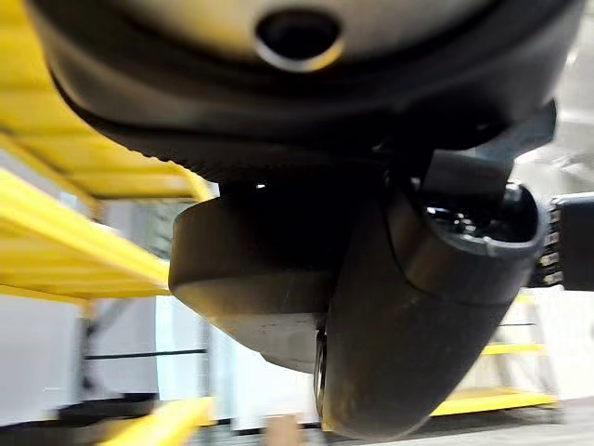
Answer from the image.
how far is the surface at (310, 130) from the surface at (472, 357) in real life
Reply in plain English. distance from the surface at (472, 357) to the surface at (310, 130) is roughly 6.5 cm
At what distance from the camera does the surface at (497, 109) appear? Reply in plain English. Seen from the camera, the surface at (497, 109) lies at a depth of 5.3 cm.
Estimate how far from the lens the surface at (215, 239) is. Reply in plain English. The camera depth at the surface at (215, 239) is 8.7 cm.
